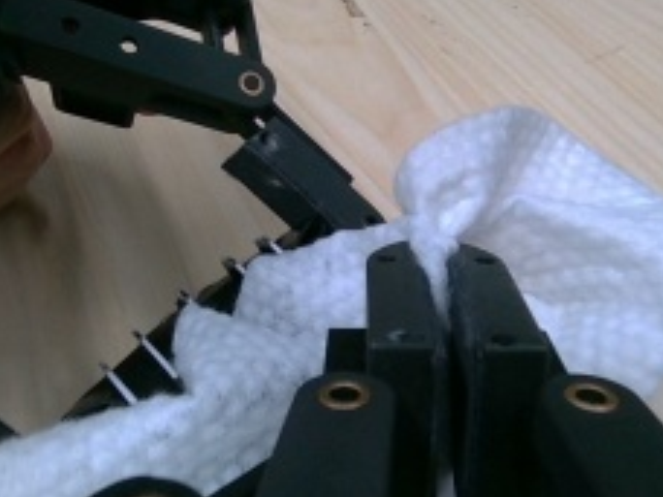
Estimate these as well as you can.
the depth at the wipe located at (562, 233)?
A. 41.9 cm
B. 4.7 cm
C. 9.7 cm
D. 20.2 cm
C
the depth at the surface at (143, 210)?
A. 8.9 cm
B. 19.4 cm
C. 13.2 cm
B
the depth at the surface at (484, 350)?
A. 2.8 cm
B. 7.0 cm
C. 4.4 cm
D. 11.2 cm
B
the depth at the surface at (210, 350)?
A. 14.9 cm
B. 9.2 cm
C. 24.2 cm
B
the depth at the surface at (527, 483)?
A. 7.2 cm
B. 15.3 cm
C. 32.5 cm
A
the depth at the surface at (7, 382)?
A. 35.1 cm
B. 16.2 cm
B
